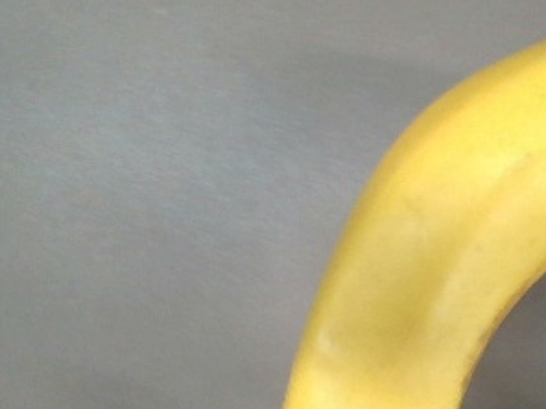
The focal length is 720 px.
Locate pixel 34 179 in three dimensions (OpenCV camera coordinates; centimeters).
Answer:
(-8.2, -0.8, 27.0)

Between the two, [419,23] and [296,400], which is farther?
[419,23]

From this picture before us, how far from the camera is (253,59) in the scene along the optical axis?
0.251m

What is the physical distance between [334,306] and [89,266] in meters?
0.154

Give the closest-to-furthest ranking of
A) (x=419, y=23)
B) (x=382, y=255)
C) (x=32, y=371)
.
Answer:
1. (x=382, y=255)
2. (x=419, y=23)
3. (x=32, y=371)

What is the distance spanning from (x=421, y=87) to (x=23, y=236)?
5.85 inches

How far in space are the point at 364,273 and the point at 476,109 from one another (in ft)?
0.117

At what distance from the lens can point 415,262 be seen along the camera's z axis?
0.400 ft

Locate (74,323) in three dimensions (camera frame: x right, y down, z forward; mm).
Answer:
(-68, 42, 263)

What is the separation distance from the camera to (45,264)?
26.7 centimetres

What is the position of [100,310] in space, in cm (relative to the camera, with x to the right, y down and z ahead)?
(-5.9, 3.8, 26.1)

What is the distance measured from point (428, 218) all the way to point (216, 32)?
0.501ft

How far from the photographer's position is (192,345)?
0.825 feet

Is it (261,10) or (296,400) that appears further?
(261,10)

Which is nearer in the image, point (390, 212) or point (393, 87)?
point (390, 212)

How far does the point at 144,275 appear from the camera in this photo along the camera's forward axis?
0.844 feet

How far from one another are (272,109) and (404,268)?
0.443 feet

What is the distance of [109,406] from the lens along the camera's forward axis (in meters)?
0.259

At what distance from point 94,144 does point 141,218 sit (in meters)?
0.030

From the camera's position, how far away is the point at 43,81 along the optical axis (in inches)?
10.64

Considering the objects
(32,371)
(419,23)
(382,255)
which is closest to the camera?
(382,255)

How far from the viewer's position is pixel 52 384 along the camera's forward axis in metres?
0.265

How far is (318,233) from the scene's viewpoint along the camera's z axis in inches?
9.51
